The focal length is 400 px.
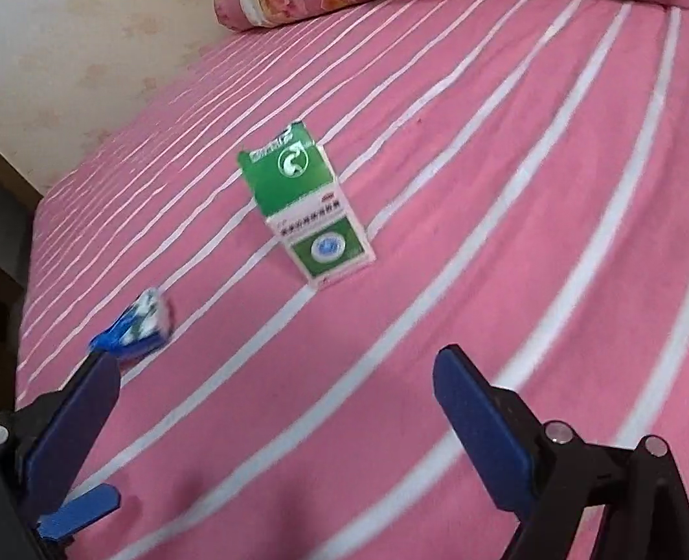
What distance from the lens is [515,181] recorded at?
23.2cm

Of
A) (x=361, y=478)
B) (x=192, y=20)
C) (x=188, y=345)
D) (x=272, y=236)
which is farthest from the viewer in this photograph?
(x=192, y=20)

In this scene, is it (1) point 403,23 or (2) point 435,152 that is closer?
(2) point 435,152

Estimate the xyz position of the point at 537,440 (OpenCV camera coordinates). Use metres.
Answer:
(0.044, 0.036, 0.077)

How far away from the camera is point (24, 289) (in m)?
2.139

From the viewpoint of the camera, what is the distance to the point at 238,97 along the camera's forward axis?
0.565 metres

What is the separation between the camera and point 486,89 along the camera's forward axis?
299mm

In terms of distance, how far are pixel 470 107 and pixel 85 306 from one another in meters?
0.445

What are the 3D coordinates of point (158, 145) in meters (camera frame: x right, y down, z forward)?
(-0.328, -0.239, 0.628)

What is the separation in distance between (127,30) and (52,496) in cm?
161.4

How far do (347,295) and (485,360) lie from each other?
9.4cm

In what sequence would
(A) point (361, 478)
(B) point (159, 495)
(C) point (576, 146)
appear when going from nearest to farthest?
(A) point (361, 478)
(B) point (159, 495)
(C) point (576, 146)

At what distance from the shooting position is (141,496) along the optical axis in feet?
0.665

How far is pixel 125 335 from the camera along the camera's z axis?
27.2cm

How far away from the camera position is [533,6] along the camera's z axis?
34.7cm

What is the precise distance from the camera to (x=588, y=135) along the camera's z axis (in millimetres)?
222

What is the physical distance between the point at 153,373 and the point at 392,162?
0.242 metres

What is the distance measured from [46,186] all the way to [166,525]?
59.31 inches

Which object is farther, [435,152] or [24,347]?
[24,347]

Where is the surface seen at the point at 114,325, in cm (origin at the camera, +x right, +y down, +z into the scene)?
(-18.2, 4.1, 28.3)

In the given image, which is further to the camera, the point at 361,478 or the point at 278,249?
the point at 278,249

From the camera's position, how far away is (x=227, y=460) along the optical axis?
0.202 meters

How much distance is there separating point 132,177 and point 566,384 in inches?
25.97
